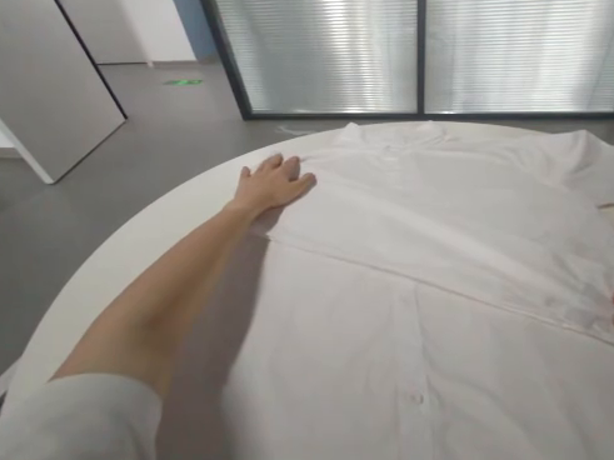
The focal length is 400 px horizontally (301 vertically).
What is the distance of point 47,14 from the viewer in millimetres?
1922

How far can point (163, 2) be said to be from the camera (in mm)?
3141

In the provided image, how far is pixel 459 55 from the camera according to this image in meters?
3.585

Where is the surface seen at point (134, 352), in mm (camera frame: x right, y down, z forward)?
(-117, 105, 338)

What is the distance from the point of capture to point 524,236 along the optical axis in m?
0.443

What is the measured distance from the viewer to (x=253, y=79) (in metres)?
3.488

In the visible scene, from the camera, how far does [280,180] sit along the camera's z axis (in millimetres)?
565

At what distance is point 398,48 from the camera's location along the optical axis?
13.308 ft

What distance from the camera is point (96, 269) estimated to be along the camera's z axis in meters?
0.536

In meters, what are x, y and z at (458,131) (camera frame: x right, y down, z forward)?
(0.265, -0.223, 0.637)

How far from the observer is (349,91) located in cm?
462.9

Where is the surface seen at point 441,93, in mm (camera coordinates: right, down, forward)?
(1344, -1774, 3549)
